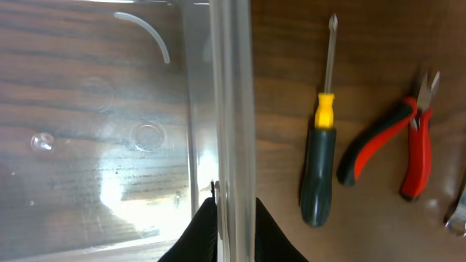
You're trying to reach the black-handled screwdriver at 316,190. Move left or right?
right
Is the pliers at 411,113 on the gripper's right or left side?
right
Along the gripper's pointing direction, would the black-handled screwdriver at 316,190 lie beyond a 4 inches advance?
No
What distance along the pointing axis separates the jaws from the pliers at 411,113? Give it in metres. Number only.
0.094
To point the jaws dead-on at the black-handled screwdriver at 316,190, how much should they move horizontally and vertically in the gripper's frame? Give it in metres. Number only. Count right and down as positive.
(0.060, 0.037)
